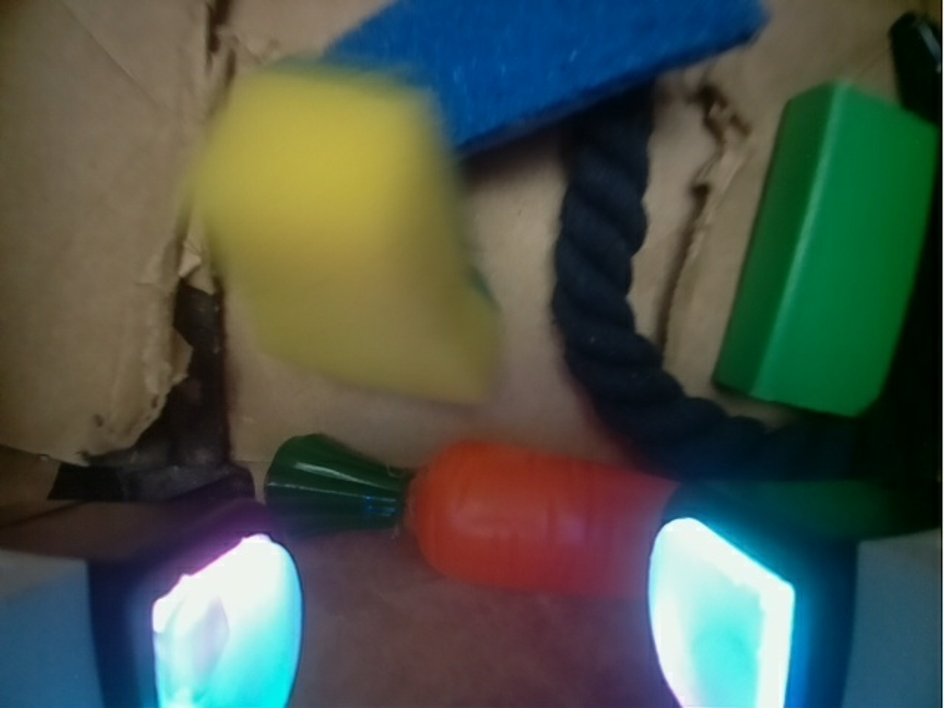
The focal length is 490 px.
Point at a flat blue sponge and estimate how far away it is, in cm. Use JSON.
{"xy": [545, 58], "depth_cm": 7.4}
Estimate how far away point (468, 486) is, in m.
0.094
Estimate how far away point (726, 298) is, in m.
0.101
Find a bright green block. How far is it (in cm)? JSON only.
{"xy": [819, 252], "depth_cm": 8.5}
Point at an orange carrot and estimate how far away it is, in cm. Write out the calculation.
Location: (539, 518)
Opposite edges: (526, 591), (545, 452)
Size in the image = sqrt((545 - 526)^2 + (591 - 452)^2) = 140 px
Physical size ≈ 2.8 cm
Depth = focal length * physical size / size in the image = 490 * 2.8 / 140 = 9.8 cm
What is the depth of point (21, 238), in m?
0.107
